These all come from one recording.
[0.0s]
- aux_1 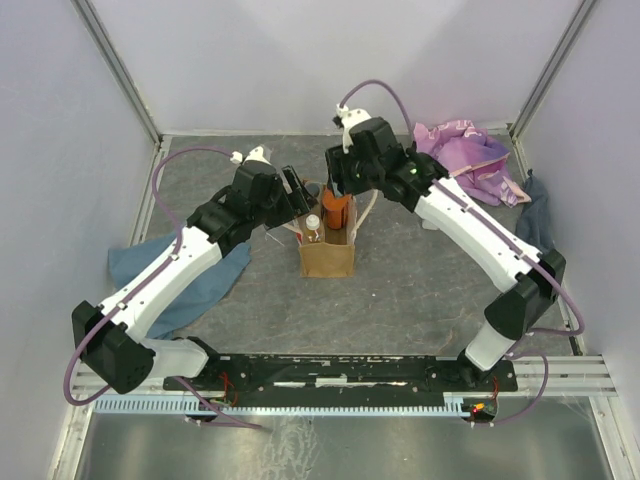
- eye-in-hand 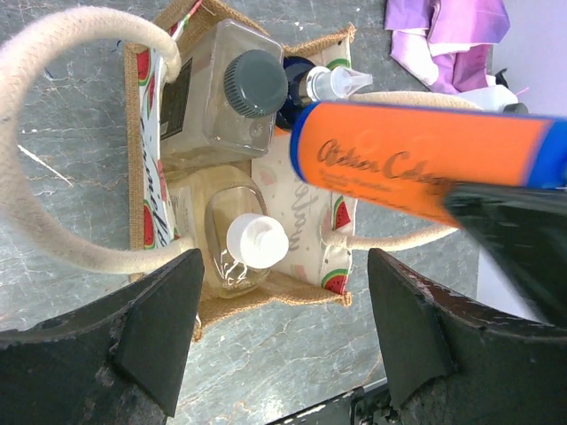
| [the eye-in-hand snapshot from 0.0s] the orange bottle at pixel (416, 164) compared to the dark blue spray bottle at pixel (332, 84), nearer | the orange bottle |
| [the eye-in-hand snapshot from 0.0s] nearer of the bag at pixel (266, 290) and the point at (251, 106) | the point at (251, 106) |
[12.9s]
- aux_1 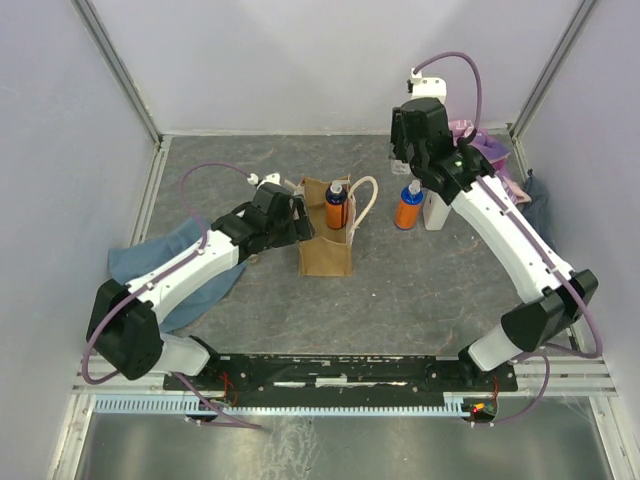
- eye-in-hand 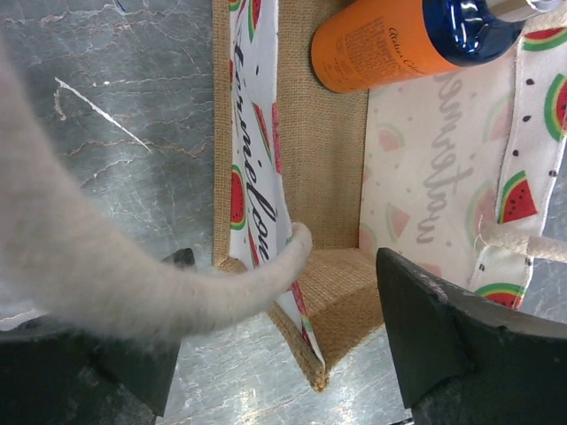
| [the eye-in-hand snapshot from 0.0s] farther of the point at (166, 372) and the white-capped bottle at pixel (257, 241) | the white-capped bottle at pixel (257, 241) |
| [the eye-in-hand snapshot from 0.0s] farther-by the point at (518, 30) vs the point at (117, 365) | 59.9 centimetres |
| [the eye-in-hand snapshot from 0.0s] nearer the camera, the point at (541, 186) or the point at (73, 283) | the point at (541, 186) |
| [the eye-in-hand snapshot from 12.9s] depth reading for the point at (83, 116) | 21.9 centimetres |
